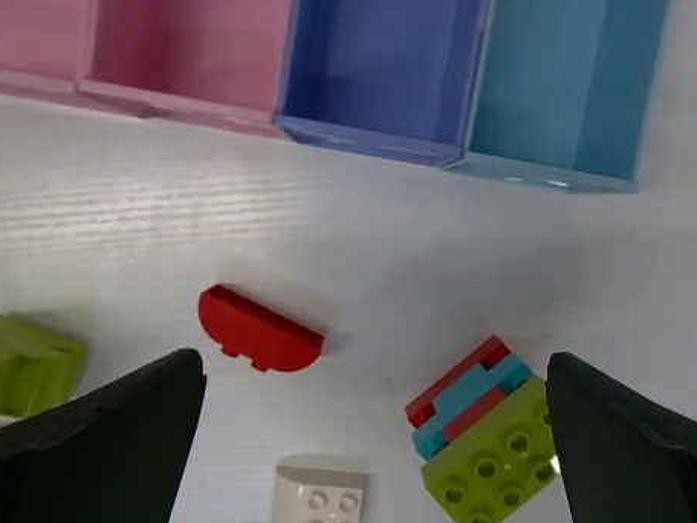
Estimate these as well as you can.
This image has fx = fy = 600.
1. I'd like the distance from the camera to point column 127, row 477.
The depth is 0.11 meters.
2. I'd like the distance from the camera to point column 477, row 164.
The depth is 0.24 meters.
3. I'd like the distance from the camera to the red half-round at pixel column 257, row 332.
The depth is 0.29 meters.
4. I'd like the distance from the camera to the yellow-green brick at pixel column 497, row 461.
The depth is 0.23 meters.
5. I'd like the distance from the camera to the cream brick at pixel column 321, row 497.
The depth is 0.31 meters.
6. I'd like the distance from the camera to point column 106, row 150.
The depth is 0.31 meters.
